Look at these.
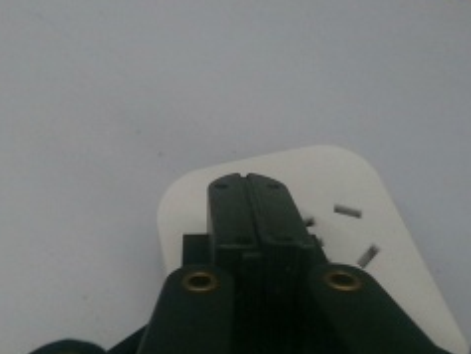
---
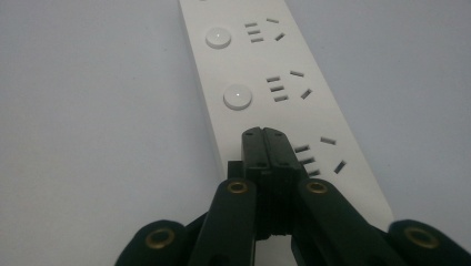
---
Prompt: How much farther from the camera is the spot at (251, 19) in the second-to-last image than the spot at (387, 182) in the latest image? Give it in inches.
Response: 2.6 in

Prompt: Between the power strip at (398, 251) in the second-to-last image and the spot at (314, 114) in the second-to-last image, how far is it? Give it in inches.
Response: about 3.1 in

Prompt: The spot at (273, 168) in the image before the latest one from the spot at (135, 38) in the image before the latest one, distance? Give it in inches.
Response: about 4.2 in

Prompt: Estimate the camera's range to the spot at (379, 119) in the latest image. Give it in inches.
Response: about 6.4 in

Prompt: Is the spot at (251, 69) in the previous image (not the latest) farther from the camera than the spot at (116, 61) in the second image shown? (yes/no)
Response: yes

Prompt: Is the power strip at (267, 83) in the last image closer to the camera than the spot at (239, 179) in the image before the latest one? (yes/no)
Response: no

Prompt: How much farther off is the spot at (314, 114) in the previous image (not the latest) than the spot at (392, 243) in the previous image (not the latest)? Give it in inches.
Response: about 2.5 in

